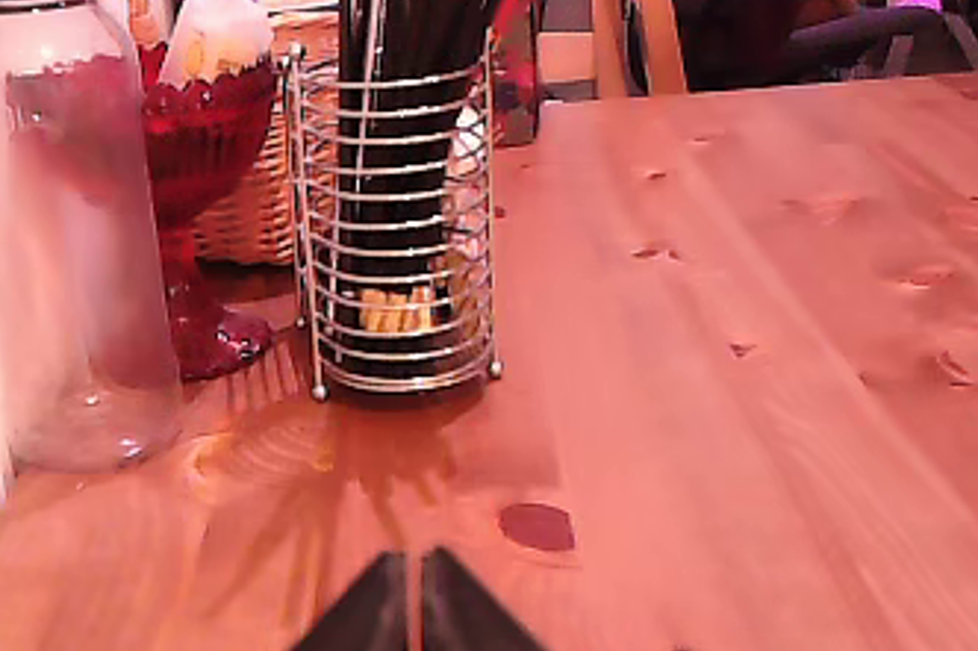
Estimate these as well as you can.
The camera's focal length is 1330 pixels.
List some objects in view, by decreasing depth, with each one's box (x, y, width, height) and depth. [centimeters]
red glass bowl: [141, 47, 136, 333]; 64.2 cm
metal wire utensil holder: [286, 44, 218, 357]; 58.8 cm

